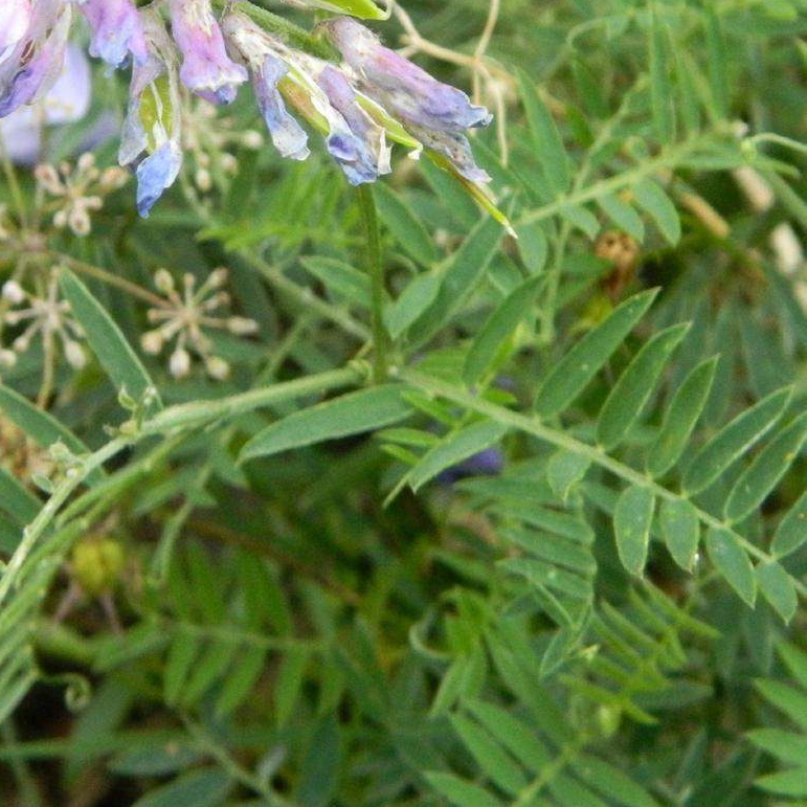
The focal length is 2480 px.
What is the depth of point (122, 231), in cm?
29.8
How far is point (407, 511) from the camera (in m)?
0.329
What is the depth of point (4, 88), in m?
0.215
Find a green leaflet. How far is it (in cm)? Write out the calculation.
Position in the image: (331, 421)
Edge pixels: (243, 448), (405, 399)
Size in the image = √((405 − 243)² + (448 − 399)²) = 169 px
Real size ≈ 1.6 cm
Distance = focal length × real size ÷ size in the image = 2480 × 1.6 ÷ 169 = 23.5 cm
